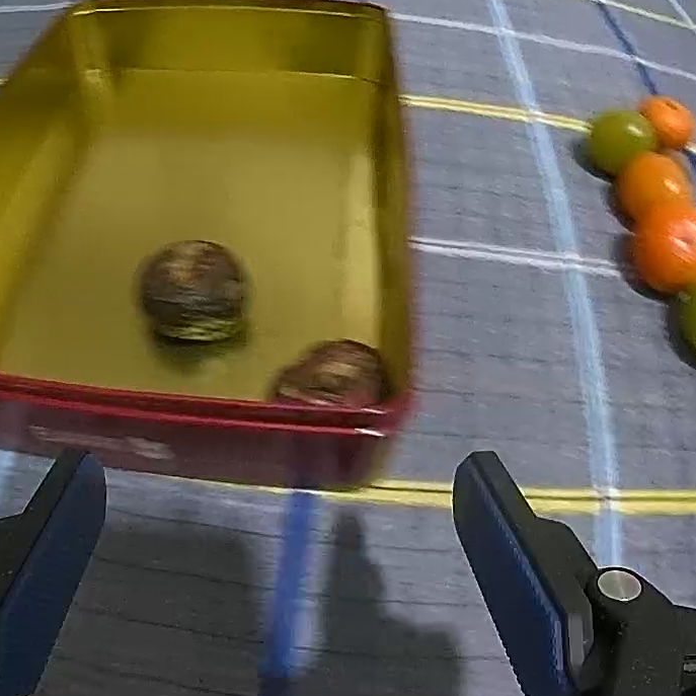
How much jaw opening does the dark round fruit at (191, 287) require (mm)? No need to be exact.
~37 mm
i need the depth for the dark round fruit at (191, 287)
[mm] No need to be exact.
~209 mm
